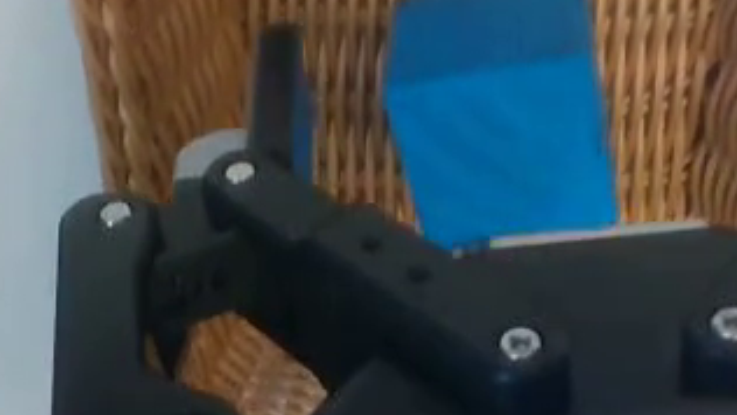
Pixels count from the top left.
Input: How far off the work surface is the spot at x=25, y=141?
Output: Its height is 0.0cm.
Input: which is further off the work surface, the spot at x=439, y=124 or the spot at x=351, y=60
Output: The spot at x=439, y=124 is higher.
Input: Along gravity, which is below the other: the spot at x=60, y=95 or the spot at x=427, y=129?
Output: The spot at x=60, y=95 is lower.
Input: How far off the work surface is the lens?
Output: It's 35.1cm up.
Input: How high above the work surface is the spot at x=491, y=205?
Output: Its height is 7.1cm.
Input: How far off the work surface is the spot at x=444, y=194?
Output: It's 7.1cm up.
